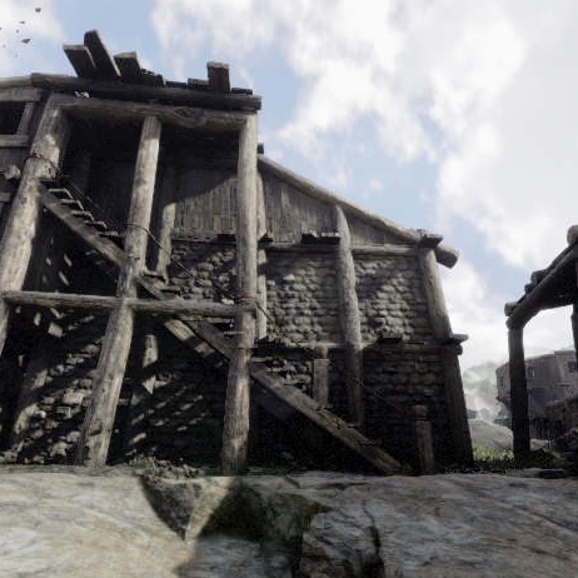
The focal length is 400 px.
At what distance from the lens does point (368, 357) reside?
9894 millimetres

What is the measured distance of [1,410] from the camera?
8776 mm

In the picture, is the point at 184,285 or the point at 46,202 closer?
the point at 46,202

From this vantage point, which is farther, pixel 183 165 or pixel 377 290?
pixel 183 165

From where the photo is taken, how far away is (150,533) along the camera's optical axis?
4.28m

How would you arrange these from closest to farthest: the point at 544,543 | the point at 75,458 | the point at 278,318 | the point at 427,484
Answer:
the point at 544,543
the point at 427,484
the point at 75,458
the point at 278,318

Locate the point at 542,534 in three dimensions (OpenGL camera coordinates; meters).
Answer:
(2.53, -2.46, -3.73)

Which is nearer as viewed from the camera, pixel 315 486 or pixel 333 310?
pixel 315 486

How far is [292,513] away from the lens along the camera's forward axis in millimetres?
4699

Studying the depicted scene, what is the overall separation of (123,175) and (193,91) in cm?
334

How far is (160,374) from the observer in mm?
9327

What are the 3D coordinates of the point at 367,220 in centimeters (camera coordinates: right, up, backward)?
(226, 190, -1175)

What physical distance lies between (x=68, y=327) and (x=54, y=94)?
5405mm

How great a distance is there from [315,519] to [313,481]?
0.87 meters

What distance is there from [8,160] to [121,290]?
4448mm

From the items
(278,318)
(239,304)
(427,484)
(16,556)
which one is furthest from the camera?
(278,318)

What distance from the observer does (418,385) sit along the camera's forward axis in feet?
31.6

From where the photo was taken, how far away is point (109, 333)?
7.41 metres

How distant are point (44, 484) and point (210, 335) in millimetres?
3697

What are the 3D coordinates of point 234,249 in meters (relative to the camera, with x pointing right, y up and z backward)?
(-1.47, 1.01, -11.05)

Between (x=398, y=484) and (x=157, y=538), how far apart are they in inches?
116

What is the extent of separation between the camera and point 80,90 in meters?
9.98

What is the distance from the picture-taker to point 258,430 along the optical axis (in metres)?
8.86
